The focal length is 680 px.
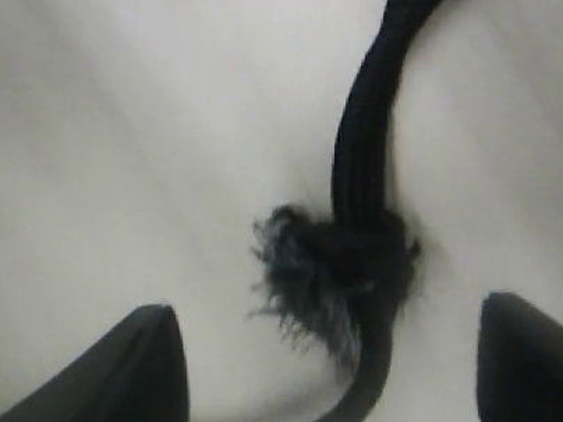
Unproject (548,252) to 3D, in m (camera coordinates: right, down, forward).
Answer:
(0.061, 0.010, 0.155)

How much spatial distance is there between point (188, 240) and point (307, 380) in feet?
0.157

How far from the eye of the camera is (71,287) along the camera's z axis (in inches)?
7.55

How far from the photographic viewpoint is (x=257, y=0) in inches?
6.22

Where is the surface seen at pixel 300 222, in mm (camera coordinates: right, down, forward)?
(5, 3, 169)

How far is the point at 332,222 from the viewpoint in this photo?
0.549ft

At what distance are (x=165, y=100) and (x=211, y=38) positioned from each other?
0.020m

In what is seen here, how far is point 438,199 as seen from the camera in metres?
0.158

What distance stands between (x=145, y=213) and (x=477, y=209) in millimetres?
84

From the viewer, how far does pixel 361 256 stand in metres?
0.161

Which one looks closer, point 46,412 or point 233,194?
point 46,412

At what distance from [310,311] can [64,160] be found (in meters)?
0.075

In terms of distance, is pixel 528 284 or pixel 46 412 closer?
pixel 46 412

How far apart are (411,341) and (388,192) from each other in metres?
0.038

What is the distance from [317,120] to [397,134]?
1.9 cm

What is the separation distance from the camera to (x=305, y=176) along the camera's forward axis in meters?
0.166

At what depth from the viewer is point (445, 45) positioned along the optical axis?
14.9 centimetres

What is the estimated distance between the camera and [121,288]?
0.616 feet

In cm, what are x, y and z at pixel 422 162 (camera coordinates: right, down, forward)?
(3.3, -1.1, 15.7)

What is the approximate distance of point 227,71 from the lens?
16.4 cm
